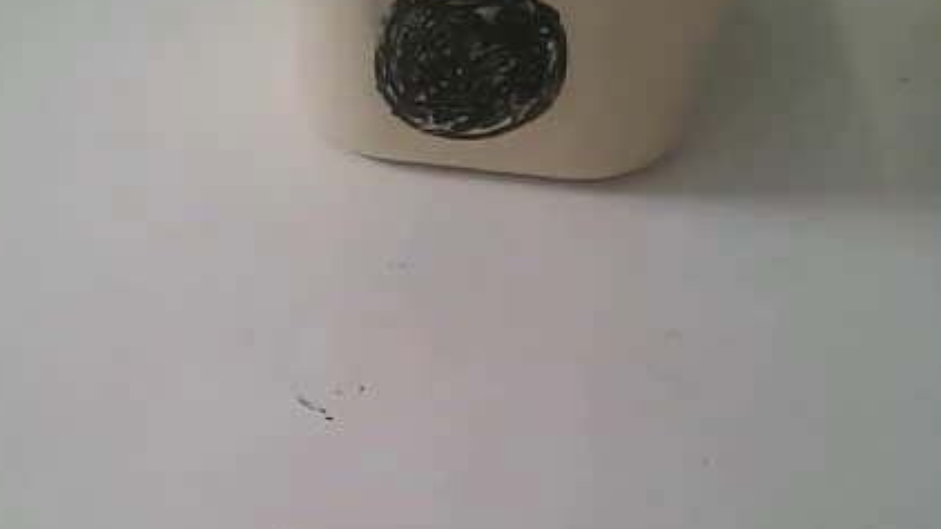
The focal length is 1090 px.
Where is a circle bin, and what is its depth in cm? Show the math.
Location: (536, 52)
Opposite edges: (295, 21), (716, 21)
Span in the image = 716 - 295 = 421 px
True span ~ 14.7 cm
Depth = focal length * true span / span in the image = 1090 * 14.7 / 421 = 38.1 cm
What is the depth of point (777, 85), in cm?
48.5
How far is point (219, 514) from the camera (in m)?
0.301
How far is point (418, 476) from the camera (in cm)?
31.2
